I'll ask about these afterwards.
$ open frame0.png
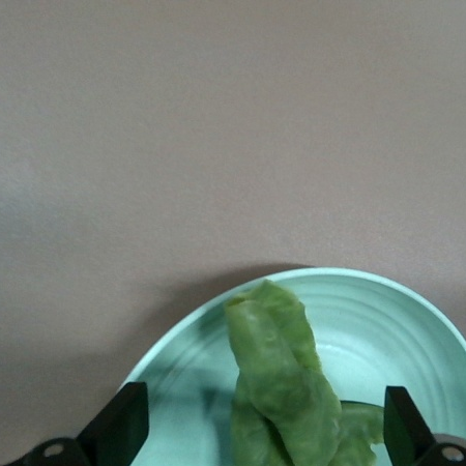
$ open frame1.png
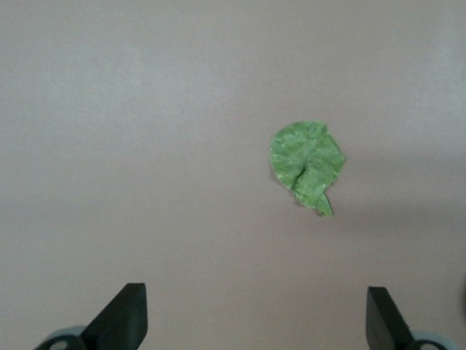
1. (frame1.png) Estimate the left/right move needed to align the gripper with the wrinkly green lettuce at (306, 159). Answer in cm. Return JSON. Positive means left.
{"left_cm": -4.8}
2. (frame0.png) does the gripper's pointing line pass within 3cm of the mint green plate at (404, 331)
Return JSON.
{"result": false}
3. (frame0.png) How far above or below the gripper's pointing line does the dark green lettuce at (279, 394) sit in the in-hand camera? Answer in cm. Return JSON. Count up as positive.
{"up_cm": 0.4}
